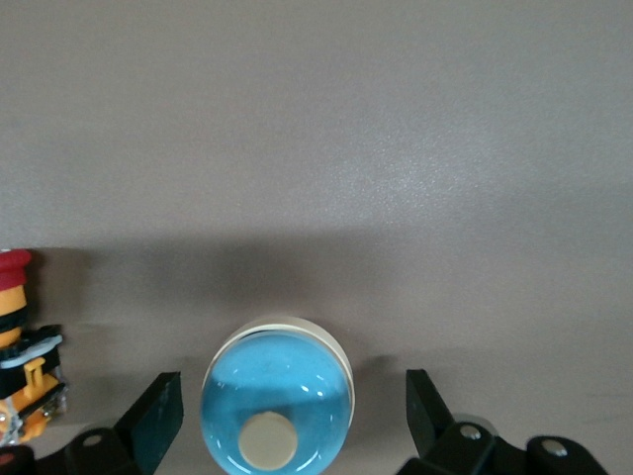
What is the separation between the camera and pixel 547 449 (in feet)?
0.309

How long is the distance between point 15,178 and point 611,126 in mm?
256

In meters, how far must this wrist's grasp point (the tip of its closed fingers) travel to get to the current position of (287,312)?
0.028

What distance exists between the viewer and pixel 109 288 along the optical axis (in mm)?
166

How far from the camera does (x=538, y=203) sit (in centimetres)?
16.3

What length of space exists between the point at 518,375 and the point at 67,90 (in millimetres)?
231

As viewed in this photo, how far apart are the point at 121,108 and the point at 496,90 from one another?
0.522 feet

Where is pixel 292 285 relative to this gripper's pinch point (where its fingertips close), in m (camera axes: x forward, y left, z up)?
(0.002, 0.001, 0.040)

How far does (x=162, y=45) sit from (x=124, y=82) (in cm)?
2.3

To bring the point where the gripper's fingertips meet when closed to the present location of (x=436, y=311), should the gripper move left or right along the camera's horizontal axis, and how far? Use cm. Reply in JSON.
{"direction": "right", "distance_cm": 6.2}

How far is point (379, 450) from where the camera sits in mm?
170

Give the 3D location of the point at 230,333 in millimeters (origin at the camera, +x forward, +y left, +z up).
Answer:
(167, 38, -42)

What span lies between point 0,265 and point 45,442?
85mm

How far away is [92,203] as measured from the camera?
0.164m

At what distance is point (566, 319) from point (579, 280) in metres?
0.018

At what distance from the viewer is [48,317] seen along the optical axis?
16.6cm

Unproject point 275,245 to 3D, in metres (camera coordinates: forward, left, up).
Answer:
(0.165, 0.019, -0.003)

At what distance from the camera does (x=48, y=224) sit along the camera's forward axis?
164mm

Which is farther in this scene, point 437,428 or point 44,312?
point 44,312

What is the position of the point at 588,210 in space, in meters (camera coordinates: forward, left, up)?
(0.163, -0.116, 0.012)

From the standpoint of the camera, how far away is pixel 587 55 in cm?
15.9

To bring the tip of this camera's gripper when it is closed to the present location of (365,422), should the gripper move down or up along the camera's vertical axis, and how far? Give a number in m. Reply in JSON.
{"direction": "down", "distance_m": 0.022}

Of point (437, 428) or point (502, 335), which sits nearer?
point (437, 428)

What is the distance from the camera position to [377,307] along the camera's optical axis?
0.166m
